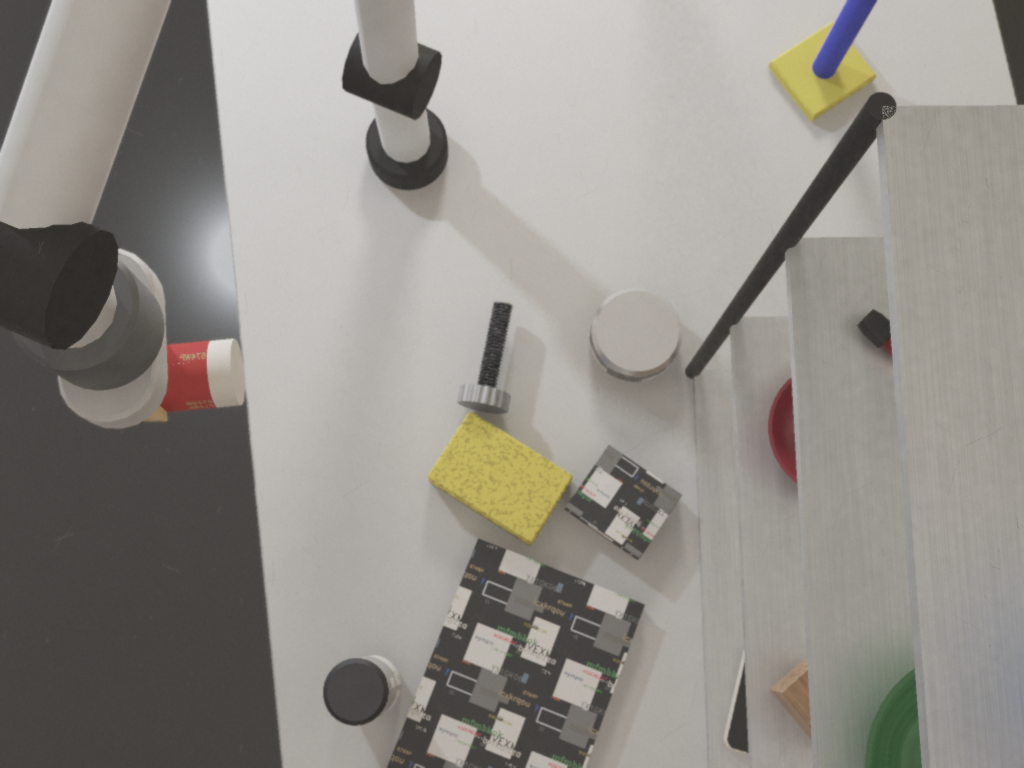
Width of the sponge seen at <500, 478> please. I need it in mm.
75 millimetres
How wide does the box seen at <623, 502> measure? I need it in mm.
81 millimetres
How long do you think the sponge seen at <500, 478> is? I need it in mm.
113 millimetres
